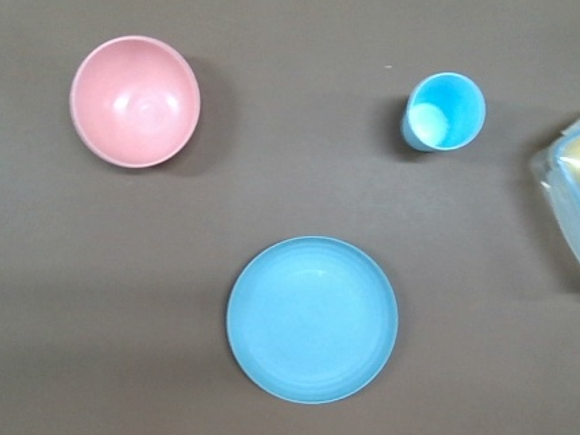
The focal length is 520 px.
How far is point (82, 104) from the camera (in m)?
0.565
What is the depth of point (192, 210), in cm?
61.3
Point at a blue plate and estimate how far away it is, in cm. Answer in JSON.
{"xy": [313, 314], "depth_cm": 62.7}
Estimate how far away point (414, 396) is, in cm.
64.3
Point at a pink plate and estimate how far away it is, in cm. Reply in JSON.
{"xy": [134, 90], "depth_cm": 58.6}
